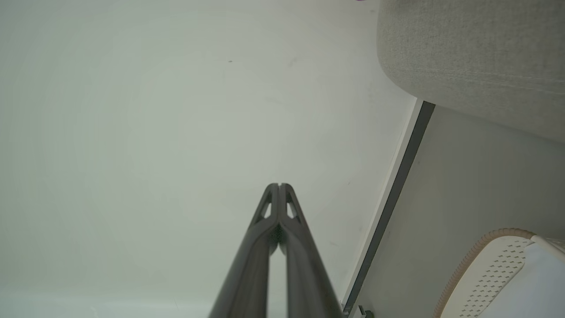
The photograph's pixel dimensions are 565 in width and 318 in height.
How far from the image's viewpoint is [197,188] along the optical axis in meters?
0.707

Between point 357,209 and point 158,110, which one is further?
point 357,209

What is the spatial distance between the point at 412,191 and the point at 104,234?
1095mm

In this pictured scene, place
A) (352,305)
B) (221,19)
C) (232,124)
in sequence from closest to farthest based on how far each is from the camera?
(221,19)
(232,124)
(352,305)

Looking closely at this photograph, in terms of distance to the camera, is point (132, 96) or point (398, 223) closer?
point (132, 96)

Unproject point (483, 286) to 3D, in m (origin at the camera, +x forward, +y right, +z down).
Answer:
(0.352, 0.355, 0.192)

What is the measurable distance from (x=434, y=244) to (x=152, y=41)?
92.5 centimetres

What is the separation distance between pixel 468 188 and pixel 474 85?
0.443 metres

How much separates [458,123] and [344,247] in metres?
0.562

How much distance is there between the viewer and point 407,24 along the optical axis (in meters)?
0.245

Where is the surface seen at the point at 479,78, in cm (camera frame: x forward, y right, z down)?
(17.8, 17.5, -8.6)

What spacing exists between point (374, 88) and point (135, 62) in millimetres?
634

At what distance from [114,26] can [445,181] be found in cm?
93.7

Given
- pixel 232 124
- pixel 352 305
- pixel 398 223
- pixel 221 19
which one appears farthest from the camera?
pixel 352 305

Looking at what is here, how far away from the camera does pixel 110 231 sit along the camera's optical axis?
0.762 m

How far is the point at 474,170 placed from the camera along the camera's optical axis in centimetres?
49.5

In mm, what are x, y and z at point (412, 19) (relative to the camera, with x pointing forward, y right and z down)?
(233, 151, -179)

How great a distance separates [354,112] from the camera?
61.4 centimetres

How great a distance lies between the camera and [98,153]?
63.1cm

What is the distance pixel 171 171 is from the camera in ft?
2.214

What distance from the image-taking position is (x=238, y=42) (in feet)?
1.729

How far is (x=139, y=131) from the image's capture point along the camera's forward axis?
61.2 cm
